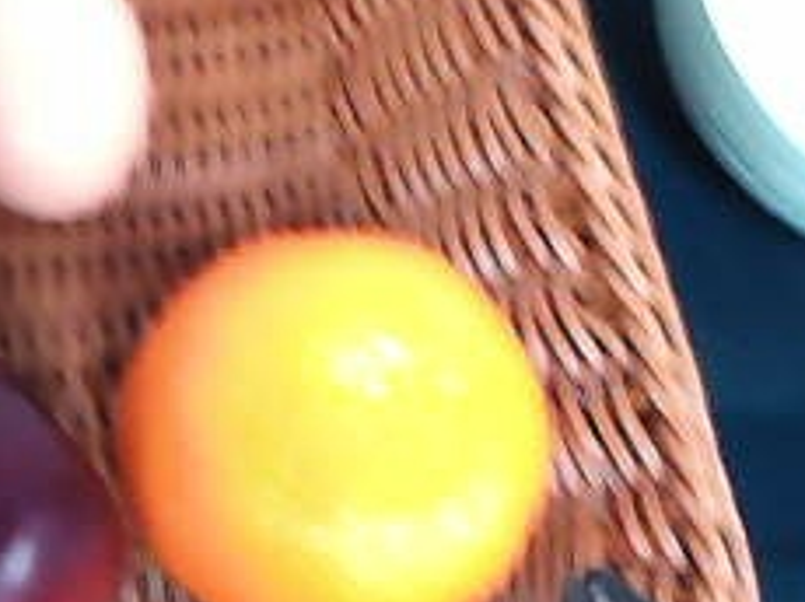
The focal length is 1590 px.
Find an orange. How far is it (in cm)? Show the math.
Position in the image: (334, 404)
Endpoints: (182, 289), (489, 596)
Span in pixels = √((489 − 182)² + (596 − 289)²) = 434 px
Actual span ≈ 7.6 cm
Depth = focal length × actual span ÷ span in pixels = 1590 × 7.6 ÷ 434 = 27.8 cm
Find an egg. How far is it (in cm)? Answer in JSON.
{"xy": [36, 61], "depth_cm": 29.7}
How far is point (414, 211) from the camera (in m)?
0.34
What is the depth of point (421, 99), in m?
0.34
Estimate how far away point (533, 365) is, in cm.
30.9
